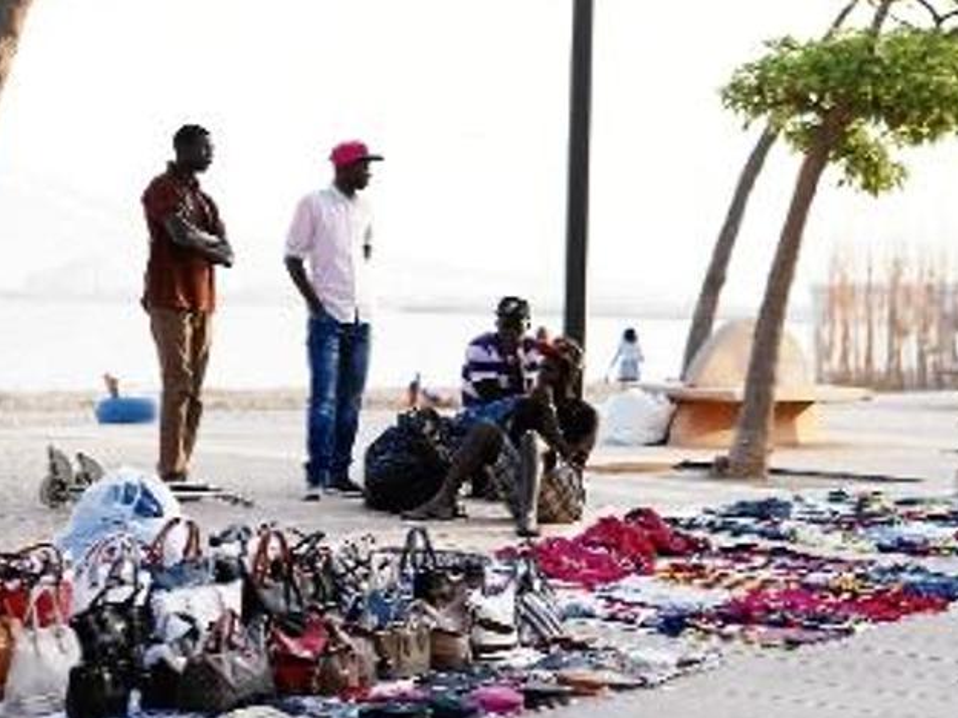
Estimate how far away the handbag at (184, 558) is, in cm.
738.3
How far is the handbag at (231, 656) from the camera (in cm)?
669.1
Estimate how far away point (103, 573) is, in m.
7.434
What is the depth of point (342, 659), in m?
6.992
